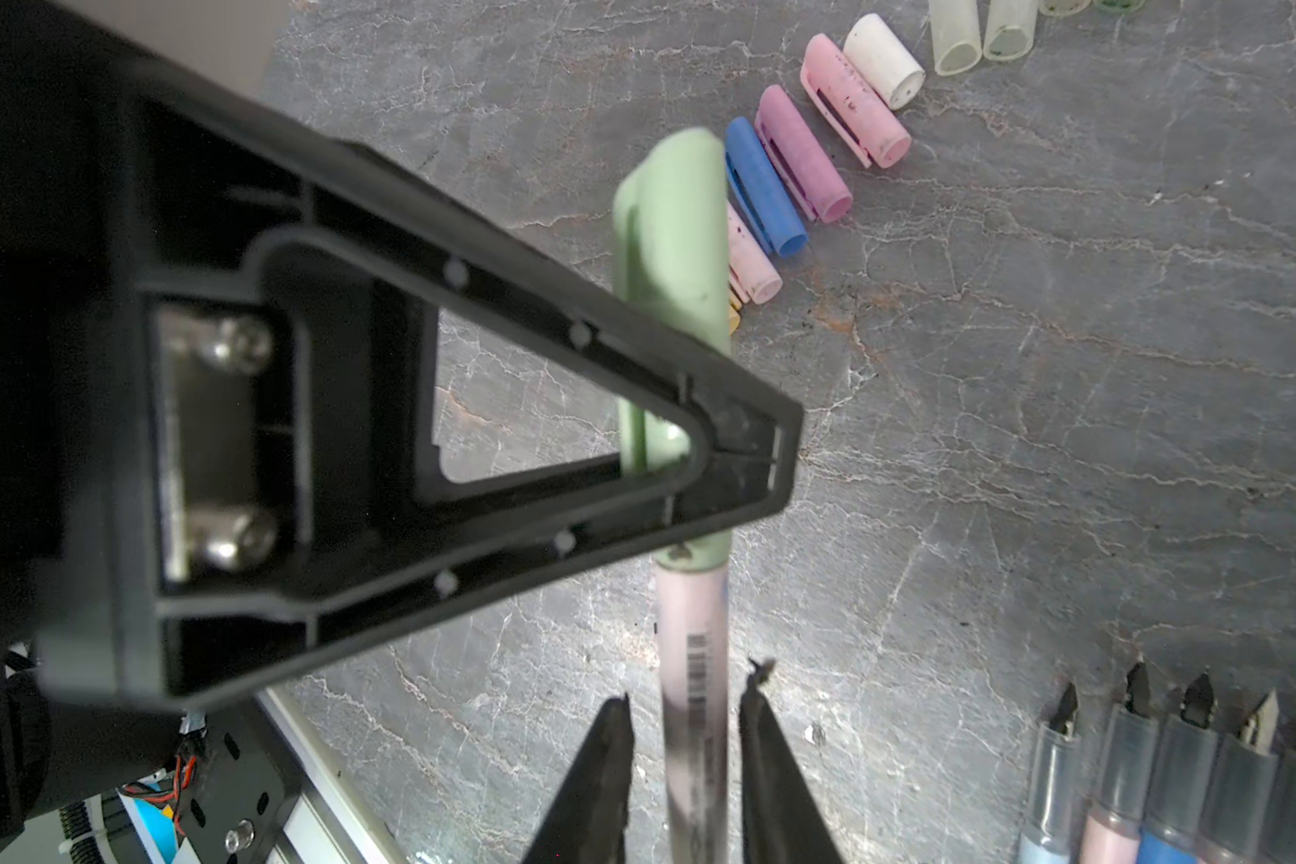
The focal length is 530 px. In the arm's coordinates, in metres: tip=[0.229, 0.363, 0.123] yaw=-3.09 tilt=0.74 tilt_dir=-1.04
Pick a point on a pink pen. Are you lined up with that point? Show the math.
Pink pen: at (694, 666)
Where the gripper would land if lowered vertically: (673, 730)
Offset right in the picture ≈ 0.009 m
Offset up in the picture ≈ 0.013 m
Picture right, in the arm's axes = (cos(yaw), sin(yaw)) = (cos(-3.09), sin(-3.09)) = (-0.999, -0.052)
Picture up, in the arm's axes = (-sin(yaw), cos(yaw)) = (0.052, -0.999)
Move = offset right × picture right + offset up × picture up = 0.009 × (-0.999, -0.052) + 0.013 × (0.052, -0.999) = (-0.008, -0.013) m
Target = tip + move = (0.229, 0.363) + (-0.008, -0.013) = (0.221, 0.350) m
Distance to move = √((-0.008)² + (-0.013)²) = 0.015 m
Lined up (within 0.02 m)? 0.015 < 0.02, so yes
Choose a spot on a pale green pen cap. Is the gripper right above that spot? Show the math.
Pale green pen cap: at (669, 220)
Where the gripper would land if lowered vertically: (673, 730)
Offset right in the picture ≈ 0.013 m
Offset up in the picture ≈ 0.072 m
Picture right, in the arm's axes = (cos(yaw), sin(yaw)) = (cos(-3.09), sin(-3.09)) = (-0.999, -0.052)
Picture up, in the arm's axes = (-sin(yaw), cos(yaw)) = (0.052, -0.999)
Move = offset right × picture right + offset up × picture up = 0.013 × (-0.999, -0.052) + 0.072 × (0.052, -0.999) = (-0.009, -0.073) m
Target = tip + move = (0.229, 0.363) + (-0.009, -0.073) = (0.220, 0.290) m
Distance to move = √((-0.009)² + (-0.073)²) = 0.074 m
Lined up (within 0.02 m)? 0.074 ≥ 0.02, so no
